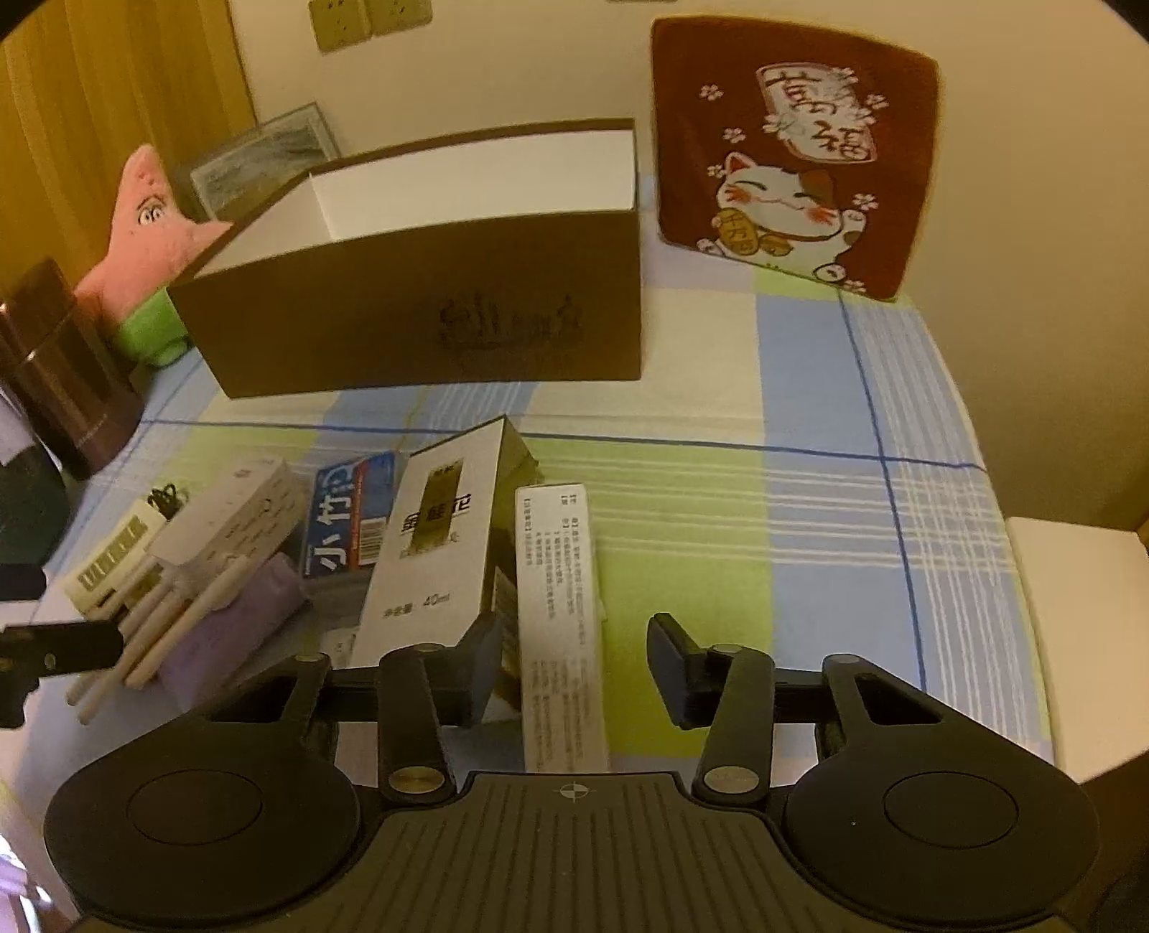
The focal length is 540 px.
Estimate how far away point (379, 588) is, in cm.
20.4
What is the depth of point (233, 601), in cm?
22.9
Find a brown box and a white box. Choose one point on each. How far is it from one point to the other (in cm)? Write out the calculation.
Brown box: at (472, 257), depth ≈ 27.3 cm
White box: at (560, 636), depth ≈ 17.4 cm
Gap in the image plane ≈ 18.6 cm
Depth gap = 27.3 - 17.4 = 9.9 cm
Total distance = √(gap in the image plane² + depth gap²) = √(18.6² + 9.9²) = 21.1 cm
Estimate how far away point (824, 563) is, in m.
0.245
